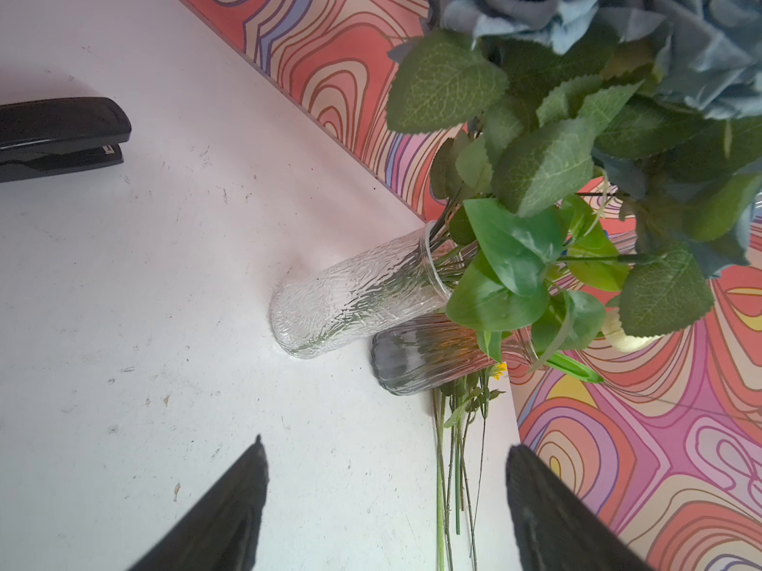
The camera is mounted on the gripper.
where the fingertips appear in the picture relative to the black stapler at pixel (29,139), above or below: Below.
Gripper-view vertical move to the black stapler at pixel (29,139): Up.
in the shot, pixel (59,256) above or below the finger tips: Above.
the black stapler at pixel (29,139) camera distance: 20.2 cm.
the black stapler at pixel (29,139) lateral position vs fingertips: 22.6 cm left.
